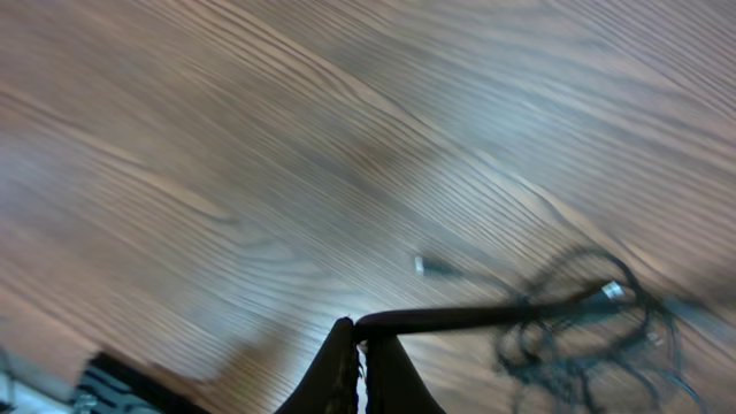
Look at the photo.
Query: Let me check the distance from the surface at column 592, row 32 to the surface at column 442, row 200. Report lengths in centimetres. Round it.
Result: Around 17cm, point to point.
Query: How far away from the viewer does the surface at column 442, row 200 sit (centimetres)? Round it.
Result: It's roughly 32cm from the lens.
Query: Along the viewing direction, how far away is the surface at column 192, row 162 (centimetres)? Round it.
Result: Close to 34cm.
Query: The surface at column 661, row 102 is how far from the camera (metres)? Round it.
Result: Roughly 0.29m from the viewpoint.
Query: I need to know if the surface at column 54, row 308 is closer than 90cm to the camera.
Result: Yes
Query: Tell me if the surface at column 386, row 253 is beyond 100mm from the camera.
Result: Yes
